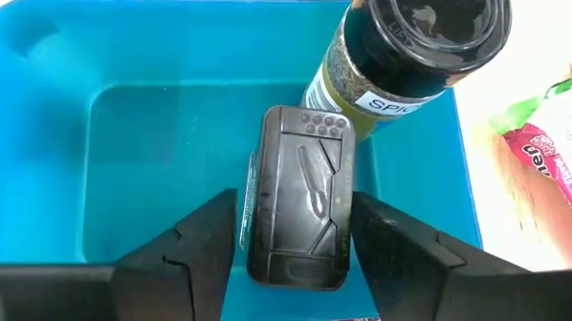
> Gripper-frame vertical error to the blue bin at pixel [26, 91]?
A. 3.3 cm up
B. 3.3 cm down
A
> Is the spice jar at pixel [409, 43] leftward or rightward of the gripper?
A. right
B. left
A
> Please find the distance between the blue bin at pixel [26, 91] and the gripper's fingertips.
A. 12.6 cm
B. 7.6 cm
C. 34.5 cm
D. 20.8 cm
A
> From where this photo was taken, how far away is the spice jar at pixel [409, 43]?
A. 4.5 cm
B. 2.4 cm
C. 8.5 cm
C
